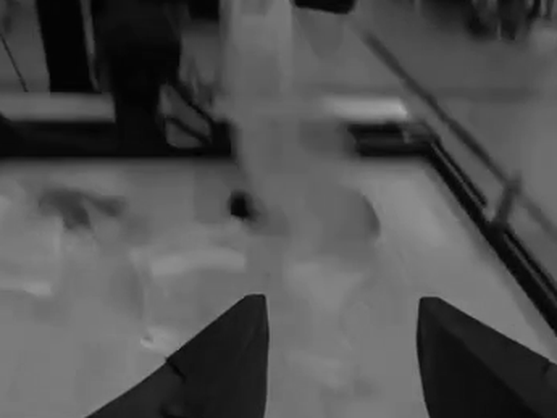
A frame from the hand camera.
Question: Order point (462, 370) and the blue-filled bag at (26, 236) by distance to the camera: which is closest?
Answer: Point (462, 370)

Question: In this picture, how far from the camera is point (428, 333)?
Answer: 9.3 centimeters

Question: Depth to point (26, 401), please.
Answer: 35.0 centimeters

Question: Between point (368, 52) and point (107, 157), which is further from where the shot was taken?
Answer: Point (368, 52)

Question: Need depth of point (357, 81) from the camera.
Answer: 293.6 centimeters

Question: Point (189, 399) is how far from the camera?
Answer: 6.4 centimeters

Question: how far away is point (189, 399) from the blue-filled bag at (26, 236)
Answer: 48.1 centimeters

